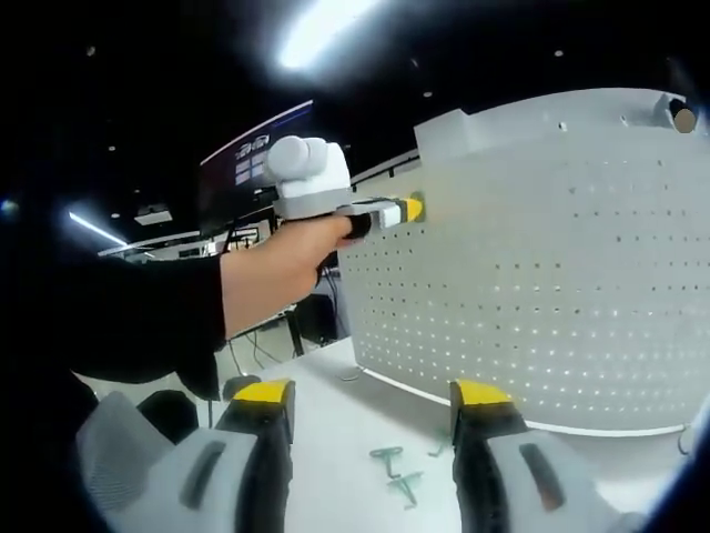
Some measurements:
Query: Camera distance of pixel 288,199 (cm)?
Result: 18.5
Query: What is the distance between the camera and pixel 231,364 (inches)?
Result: 88.7
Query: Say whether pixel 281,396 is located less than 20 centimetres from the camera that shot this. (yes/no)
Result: Yes
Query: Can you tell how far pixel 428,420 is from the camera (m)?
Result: 0.303
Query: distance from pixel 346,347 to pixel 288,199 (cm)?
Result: 53.3
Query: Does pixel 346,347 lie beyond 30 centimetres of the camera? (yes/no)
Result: Yes
